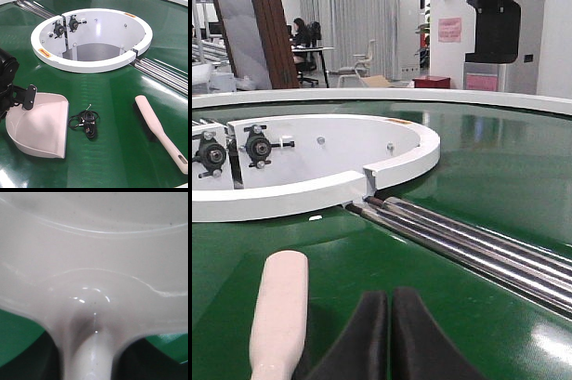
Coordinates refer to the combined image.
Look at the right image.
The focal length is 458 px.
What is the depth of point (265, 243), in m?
0.566
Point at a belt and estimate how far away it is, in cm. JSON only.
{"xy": [507, 214], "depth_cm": 64.6}
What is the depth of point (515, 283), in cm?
46.8
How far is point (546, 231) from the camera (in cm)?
58.9
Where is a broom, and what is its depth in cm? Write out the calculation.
Pixel: (278, 325)
Edge pixels: (249, 341), (302, 351)
Size in the image = √((302 - 249)² + (351 - 341)²) = 54 px
Real size ≈ 3.8 cm
Distance from the camera = focal length × real size / size in the image = 458 × 3.8 / 54 = 32.2 cm
